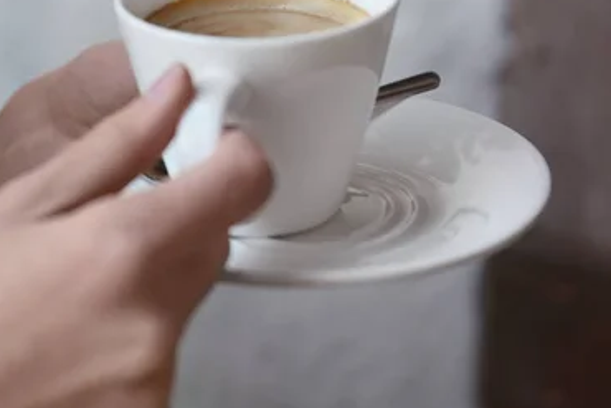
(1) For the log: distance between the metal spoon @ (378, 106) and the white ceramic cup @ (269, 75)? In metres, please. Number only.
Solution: 0.079
